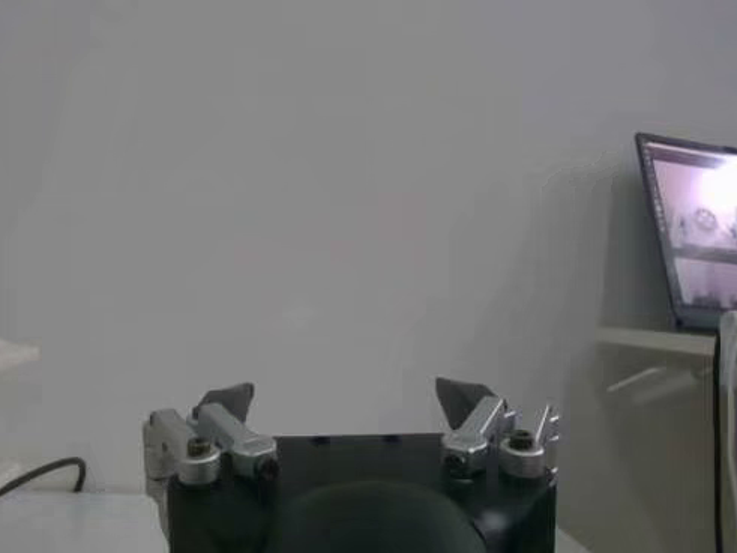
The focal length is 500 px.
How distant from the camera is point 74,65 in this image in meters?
0.49

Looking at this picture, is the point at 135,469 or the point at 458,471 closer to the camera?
the point at 458,471

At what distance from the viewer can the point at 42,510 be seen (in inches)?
17.69

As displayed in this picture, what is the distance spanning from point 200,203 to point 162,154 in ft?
0.21

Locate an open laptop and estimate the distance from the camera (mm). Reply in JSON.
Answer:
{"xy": [728, 233], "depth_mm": 615}

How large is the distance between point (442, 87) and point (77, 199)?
1.385 feet

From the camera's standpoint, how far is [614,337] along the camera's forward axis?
1.888 feet

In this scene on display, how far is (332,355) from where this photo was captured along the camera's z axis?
55.5cm

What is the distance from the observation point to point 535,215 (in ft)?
2.02

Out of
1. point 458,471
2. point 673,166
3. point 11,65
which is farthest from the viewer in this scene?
point 673,166

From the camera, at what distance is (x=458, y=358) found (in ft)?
1.94

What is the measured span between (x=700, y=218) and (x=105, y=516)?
72.7cm

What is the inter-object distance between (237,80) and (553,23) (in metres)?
0.39

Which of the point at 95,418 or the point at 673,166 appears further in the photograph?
the point at 673,166

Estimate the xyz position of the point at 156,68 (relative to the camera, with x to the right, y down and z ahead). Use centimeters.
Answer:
(-22.4, -22.0, 51.0)

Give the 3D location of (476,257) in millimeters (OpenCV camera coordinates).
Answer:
(126, -22, 596)

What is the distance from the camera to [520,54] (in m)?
0.61

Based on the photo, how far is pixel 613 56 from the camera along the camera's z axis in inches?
25.37
